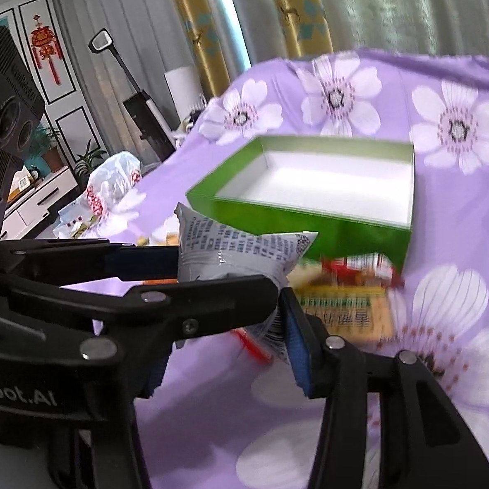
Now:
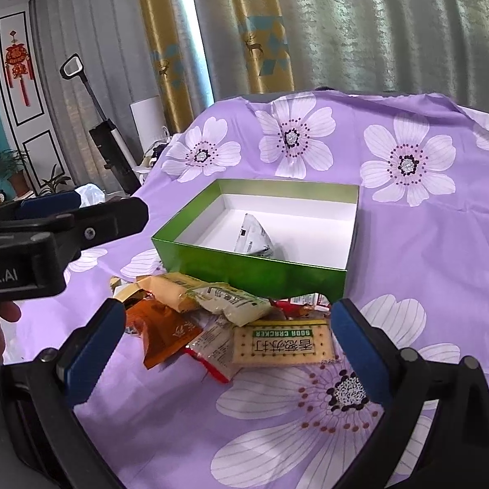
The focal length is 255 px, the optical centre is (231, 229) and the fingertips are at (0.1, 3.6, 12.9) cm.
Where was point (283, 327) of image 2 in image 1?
[336, 296]
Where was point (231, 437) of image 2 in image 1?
[265, 429]
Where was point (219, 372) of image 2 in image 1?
[258, 349]
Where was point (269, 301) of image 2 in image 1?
[321, 262]
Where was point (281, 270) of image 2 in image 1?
[333, 228]
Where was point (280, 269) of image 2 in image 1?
[332, 227]
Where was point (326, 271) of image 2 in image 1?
[386, 230]
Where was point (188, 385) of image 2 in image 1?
[222, 365]
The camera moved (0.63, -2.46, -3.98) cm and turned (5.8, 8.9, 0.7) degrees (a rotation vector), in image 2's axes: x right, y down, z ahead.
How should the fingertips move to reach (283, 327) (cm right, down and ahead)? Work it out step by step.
In image 1: (336, 296)
Lens distortion: too large to triangulate
Estimated depth ≈ 24.2 cm
Right of the camera ≈ 5.3 cm
Down from the camera ≈ 10.0 cm
From the fingertips = (right, down, depth) − fingertips = (5.3, 10.0, 24.2) − (0.1, 3.6, 12.9) = (5.2, 6.4, 11.3) cm
Would closing now pinch that exact spot? no
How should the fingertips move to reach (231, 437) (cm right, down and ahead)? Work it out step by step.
In image 1: (265, 429)
Lens distortion: too large to triangulate
Estimated depth ≈ 16.9 cm
Right of the camera ≈ 0.0 cm
Down from the camera ≈ 18.5 cm
From the fingertips = (right, down, depth) − fingertips = (0.0, 18.5, 16.9) − (0.1, 3.6, 12.9) = (-0.1, 14.9, 4.0) cm
Would closing now pinch that exact spot? no
